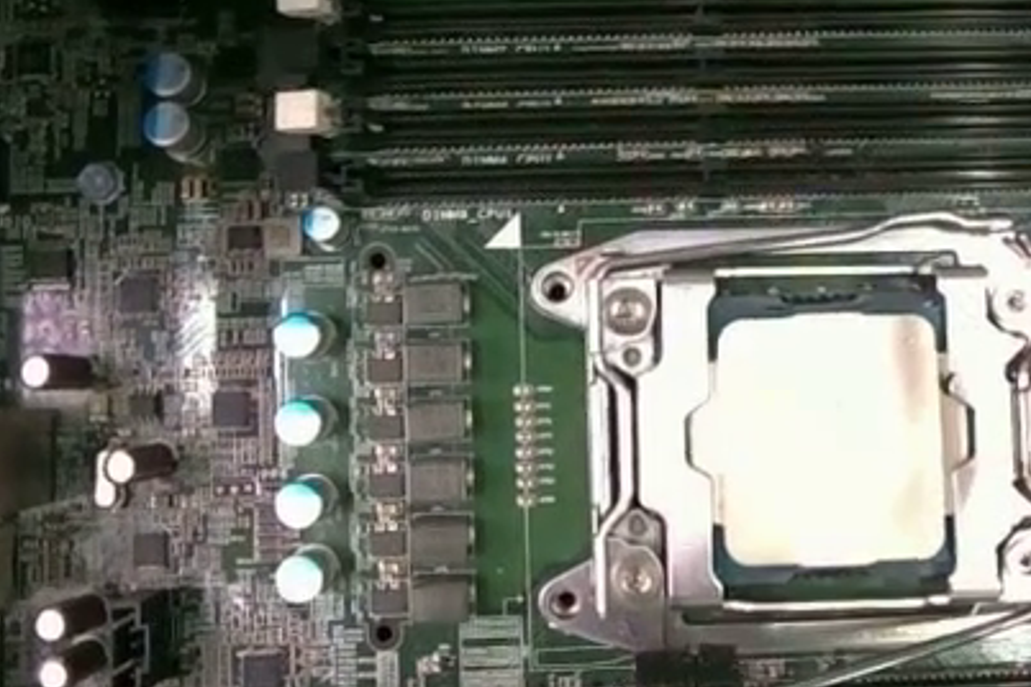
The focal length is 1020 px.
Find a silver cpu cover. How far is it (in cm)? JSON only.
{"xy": [821, 408], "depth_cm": 17.6}
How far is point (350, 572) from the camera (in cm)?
17.9
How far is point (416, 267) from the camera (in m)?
0.18
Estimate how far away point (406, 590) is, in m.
0.18
